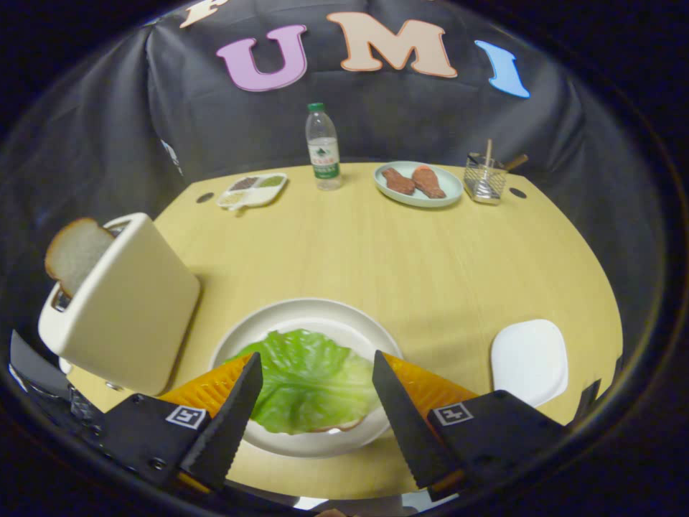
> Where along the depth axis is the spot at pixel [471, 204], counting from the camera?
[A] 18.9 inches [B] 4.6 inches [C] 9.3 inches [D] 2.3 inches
[A] 18.9 inches
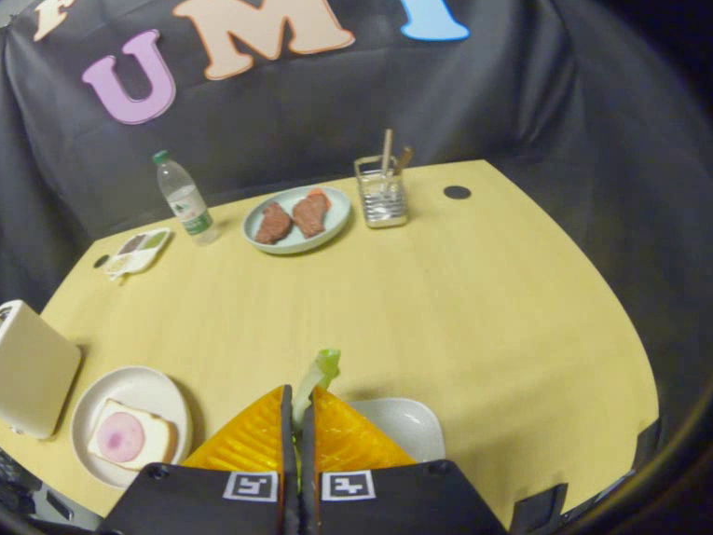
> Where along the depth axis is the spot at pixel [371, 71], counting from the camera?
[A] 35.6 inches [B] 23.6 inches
[B] 23.6 inches
